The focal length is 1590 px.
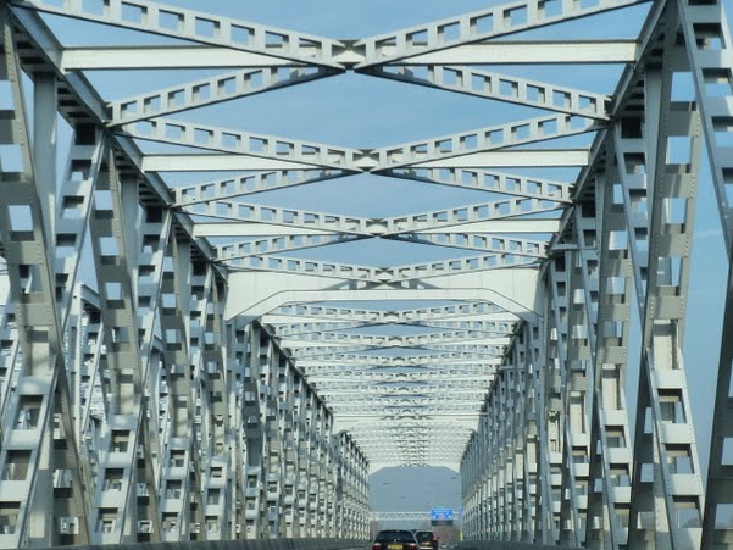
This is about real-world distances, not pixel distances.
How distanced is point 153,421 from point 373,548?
9.75m

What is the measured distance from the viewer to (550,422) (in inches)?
1969

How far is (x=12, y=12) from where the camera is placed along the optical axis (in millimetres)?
25971

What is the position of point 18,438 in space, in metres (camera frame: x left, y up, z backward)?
(5.96, -2.81, -27.43)

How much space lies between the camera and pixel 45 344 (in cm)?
2850

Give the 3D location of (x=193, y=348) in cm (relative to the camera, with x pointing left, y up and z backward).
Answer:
(551, -233, -5083)

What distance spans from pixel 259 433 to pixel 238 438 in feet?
18.1

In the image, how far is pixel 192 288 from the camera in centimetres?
5184

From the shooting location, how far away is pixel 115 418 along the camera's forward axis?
118ft

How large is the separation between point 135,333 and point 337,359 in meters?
41.9

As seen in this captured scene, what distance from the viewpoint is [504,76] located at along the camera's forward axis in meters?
28.7

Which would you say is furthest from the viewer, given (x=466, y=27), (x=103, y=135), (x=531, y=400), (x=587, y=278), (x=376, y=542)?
(x=531, y=400)

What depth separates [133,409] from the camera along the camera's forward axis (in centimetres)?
3605

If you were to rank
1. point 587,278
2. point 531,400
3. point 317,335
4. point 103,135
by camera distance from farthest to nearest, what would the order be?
1. point 317,335
2. point 531,400
3. point 587,278
4. point 103,135

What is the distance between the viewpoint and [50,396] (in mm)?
28120

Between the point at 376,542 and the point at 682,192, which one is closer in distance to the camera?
the point at 682,192

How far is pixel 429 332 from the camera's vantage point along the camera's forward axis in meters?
72.4

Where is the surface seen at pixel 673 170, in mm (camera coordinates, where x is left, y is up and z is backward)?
(-5039, 1720, -26036)

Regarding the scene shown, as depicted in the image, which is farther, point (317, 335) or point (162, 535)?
point (317, 335)

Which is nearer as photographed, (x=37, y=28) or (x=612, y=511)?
(x=37, y=28)

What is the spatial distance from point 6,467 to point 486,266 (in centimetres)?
2645

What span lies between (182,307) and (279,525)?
30.3m

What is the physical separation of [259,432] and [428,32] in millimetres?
40016
